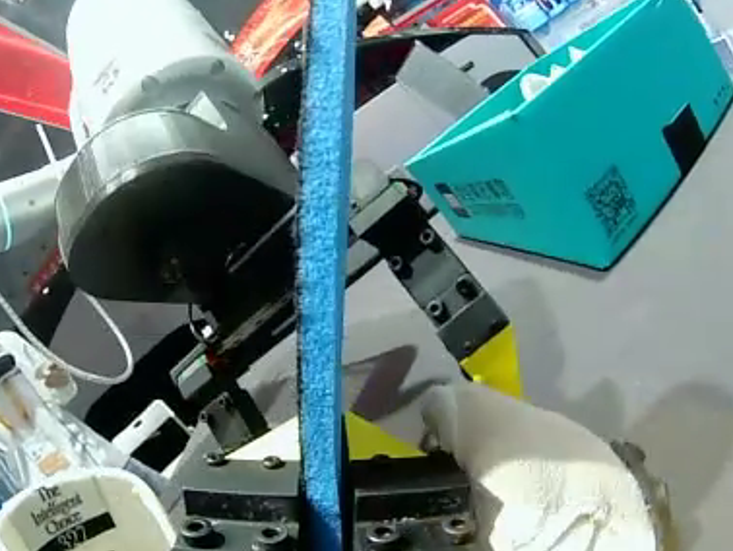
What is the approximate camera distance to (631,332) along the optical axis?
213 mm

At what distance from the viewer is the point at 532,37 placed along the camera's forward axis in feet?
8.32

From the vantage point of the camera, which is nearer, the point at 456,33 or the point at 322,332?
the point at 322,332

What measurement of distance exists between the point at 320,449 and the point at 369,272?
31.34 inches

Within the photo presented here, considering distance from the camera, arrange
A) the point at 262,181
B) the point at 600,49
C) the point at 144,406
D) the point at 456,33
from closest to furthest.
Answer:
1. the point at 262,181
2. the point at 600,49
3. the point at 144,406
4. the point at 456,33

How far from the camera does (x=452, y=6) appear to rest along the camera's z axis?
574.7 centimetres

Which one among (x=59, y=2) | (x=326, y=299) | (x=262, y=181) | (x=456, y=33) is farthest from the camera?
(x=59, y=2)

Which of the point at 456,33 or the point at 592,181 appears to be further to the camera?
the point at 456,33

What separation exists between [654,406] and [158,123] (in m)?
0.24

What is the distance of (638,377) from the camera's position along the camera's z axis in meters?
0.18

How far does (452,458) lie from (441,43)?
286.5cm

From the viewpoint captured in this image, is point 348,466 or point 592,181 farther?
point 592,181

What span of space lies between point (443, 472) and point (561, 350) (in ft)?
0.68

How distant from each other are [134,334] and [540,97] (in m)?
2.62

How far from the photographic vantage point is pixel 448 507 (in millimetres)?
73

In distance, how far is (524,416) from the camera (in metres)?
0.09

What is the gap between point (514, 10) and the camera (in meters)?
5.56

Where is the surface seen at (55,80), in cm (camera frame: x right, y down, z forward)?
(-416.5, -267.8, 394.0)

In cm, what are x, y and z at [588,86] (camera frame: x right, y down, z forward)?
(16.8, -13.8, 25.1)

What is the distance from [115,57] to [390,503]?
0.756ft

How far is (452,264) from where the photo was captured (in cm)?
13.3

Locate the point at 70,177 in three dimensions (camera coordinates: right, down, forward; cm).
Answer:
(-8.8, -3.0, 9.8)

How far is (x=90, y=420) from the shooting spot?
84.18 inches
